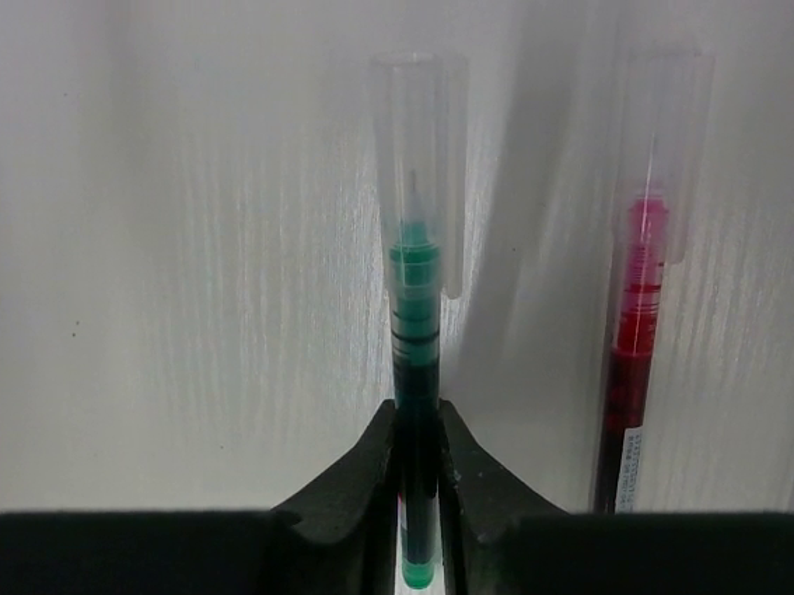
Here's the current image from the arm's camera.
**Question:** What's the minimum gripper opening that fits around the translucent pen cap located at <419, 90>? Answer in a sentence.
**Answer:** Side to side, the width of the translucent pen cap located at <419, 90> is about 2.2 cm.

